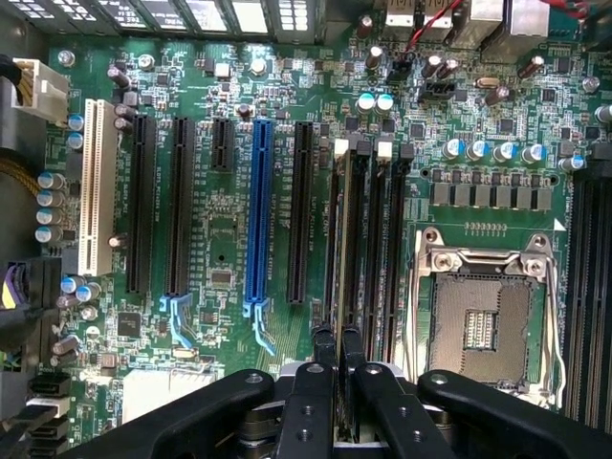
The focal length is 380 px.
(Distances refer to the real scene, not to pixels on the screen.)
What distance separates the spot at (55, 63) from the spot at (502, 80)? 231 mm
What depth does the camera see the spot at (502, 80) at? 191 mm
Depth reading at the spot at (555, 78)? 191 mm
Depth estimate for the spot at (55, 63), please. 194 mm
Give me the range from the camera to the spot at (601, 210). 188 mm
